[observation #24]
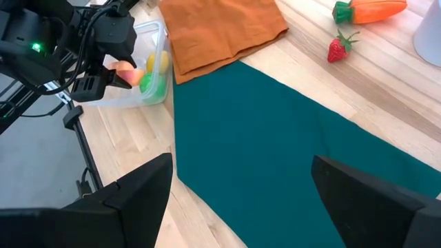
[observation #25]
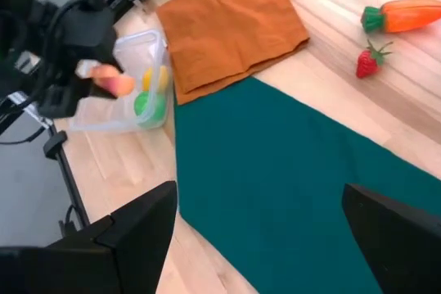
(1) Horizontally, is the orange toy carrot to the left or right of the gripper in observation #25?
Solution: right
